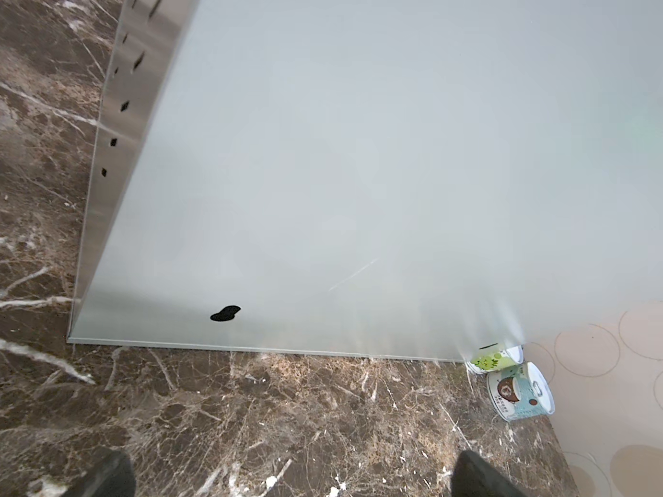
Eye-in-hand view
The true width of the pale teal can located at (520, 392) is 3.5 inches.
